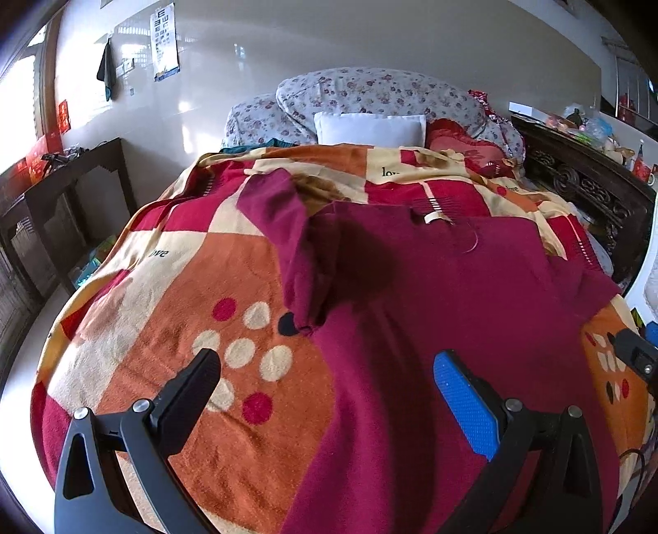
[request] Need depth of the blanket near [173, 362] from the camera. A rough figure will do. Tell me briefly.
[reply] The blanket near [173, 362] sits about 0.22 meters away.
[request] How far back from the lens is the spot at pixel [268, 378]? A rough figure will do. Tell me briefly.
[reply] 0.22 meters or so.
[request] From the spot at pixel [454, 80], how far is the blanket near [173, 362]? A rough figure will do. Tell me briefly.
[reply] approx 1.54 meters
[request] Of the white pillow near [370, 130] and the spot at pixel [174, 196], which has the smaller depth? Tell me briefly.
[reply] The spot at pixel [174, 196] sits closer.
